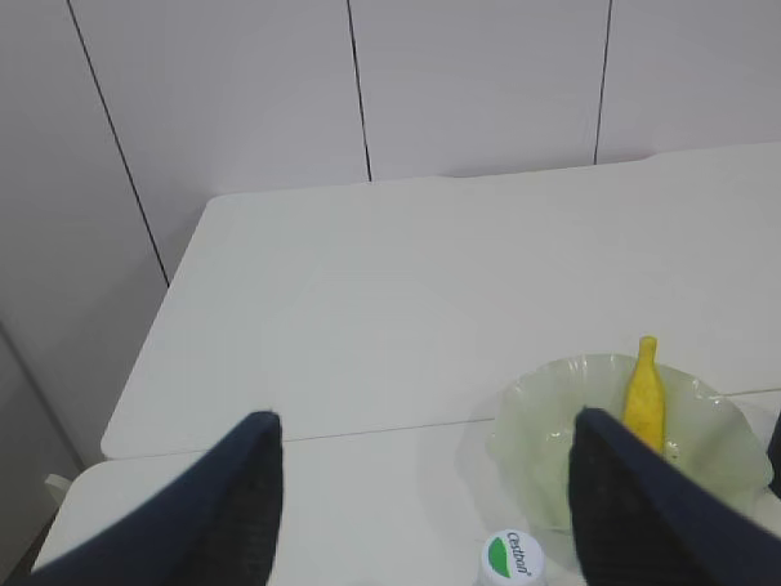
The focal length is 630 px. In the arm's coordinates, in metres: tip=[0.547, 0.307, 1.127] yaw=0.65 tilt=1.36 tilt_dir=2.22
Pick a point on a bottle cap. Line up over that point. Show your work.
Bottle cap: pixel (512, 558)
Where the gripper would land: below the picture
Gap right in the picture: about 0.040 m
Gap up in the picture: about 0.101 m
Picture right, in the arm's axes = (cos(yaw), sin(yaw)) = (cos(0.65), sin(0.65)) = (0.796, 0.605)
Picture up, in the arm's axes = (-sin(yaw), cos(yaw)) = (-0.605, 0.796)
Move = gap right * picture right + gap up * picture up = 0.040 * (0.796, 0.605) + 0.101 * (-0.605, 0.796) = (-0.029, 0.105) m
Target = tip + move = (0.547, 0.307) + (-0.029, 0.105) = (0.518, 0.412) m
Distance to move = sqrt((-0.029)^2 + 0.105^2) = 0.109 m
Lined up before moving (within 0.02 m)? 0.109 >= 0.02, so no
